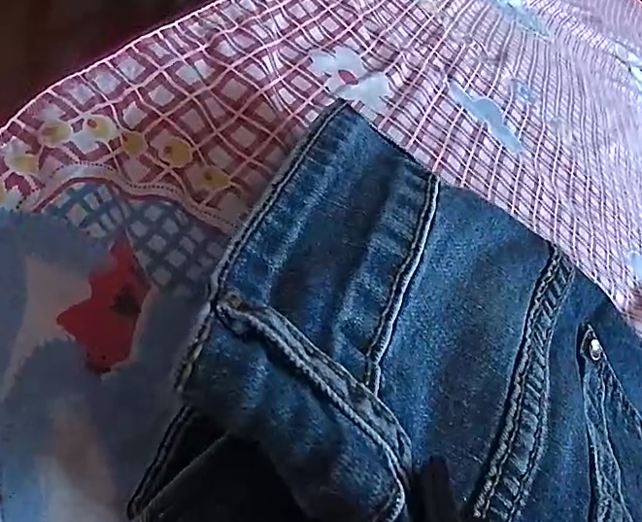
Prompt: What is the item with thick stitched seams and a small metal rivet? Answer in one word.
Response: Jeans

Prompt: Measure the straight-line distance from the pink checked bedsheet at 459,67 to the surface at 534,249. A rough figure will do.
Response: roughly 20 cm

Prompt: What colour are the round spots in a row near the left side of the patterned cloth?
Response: The round spots are yellow.

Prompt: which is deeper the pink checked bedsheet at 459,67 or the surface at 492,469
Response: the pink checked bedsheet at 459,67

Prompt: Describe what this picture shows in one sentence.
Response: A pair of blue jeans lies on a patterned sheet with pink checks, pale flower shapes and a red patch.

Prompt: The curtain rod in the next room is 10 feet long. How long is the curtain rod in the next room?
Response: 10 feet long

